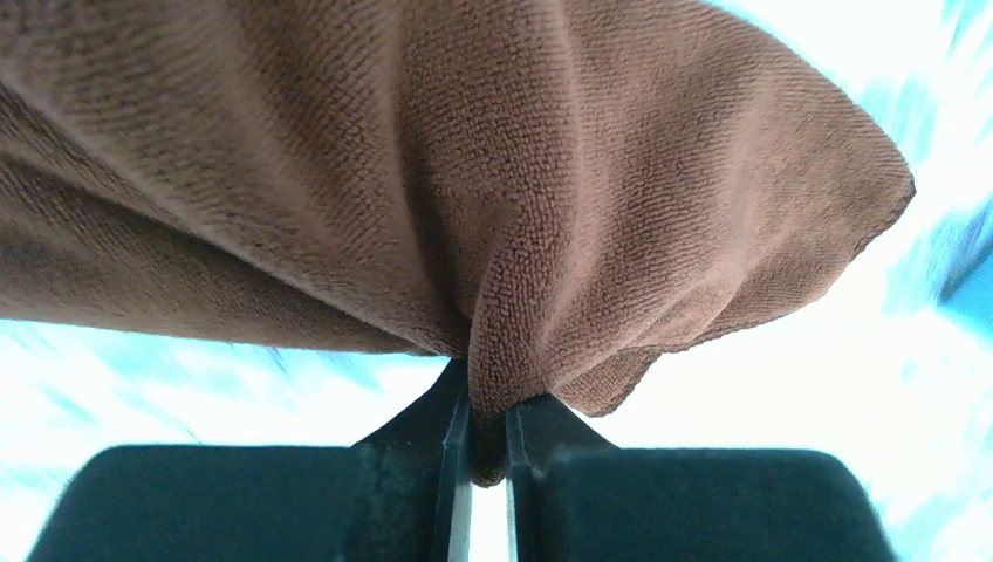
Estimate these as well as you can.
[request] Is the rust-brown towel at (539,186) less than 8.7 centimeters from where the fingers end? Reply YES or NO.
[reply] YES
